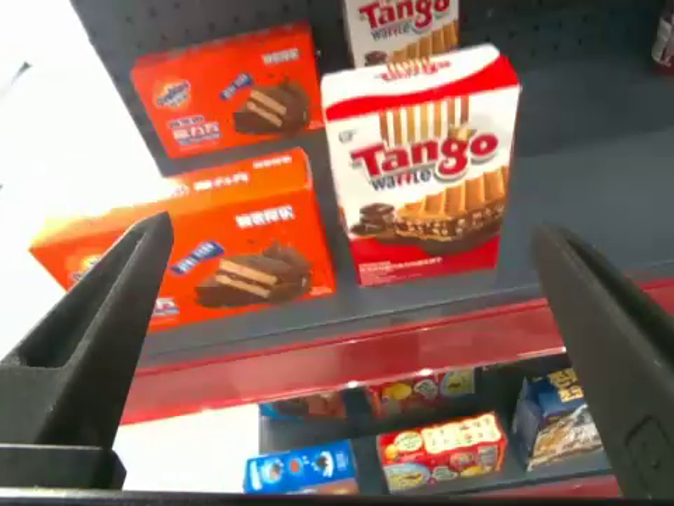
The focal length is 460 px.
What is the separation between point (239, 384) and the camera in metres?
0.307

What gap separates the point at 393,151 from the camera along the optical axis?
0.807 ft

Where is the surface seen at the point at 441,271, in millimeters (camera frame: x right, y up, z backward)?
(70, -13, -312)

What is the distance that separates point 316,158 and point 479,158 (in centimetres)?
21.5

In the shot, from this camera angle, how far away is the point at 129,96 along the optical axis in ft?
1.567

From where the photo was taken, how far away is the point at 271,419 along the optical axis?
0.664 metres

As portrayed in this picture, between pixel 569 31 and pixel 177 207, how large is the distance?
446 millimetres

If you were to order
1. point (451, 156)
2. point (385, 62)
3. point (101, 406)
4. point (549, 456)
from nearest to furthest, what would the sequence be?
point (101, 406) < point (451, 156) < point (385, 62) < point (549, 456)

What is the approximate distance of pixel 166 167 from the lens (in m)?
0.479

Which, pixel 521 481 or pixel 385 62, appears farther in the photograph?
pixel 521 481

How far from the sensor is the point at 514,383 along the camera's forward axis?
65.0 cm

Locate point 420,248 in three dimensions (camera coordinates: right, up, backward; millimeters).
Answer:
(53, 3, -295)

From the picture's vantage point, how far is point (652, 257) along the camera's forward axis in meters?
0.302

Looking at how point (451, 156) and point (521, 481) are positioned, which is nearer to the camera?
point (451, 156)

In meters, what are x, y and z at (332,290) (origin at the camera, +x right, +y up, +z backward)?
(-0.003, -0.026, -0.318)

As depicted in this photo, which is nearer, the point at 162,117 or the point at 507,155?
the point at 507,155

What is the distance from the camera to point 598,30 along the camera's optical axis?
484mm

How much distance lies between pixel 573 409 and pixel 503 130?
36.7 cm

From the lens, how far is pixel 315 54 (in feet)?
1.487

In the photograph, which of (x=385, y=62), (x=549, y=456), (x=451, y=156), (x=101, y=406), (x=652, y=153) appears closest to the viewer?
(x=101, y=406)

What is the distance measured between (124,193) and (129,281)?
0.201 metres

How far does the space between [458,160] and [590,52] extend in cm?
34.6

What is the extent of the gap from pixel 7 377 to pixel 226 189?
0.647ft
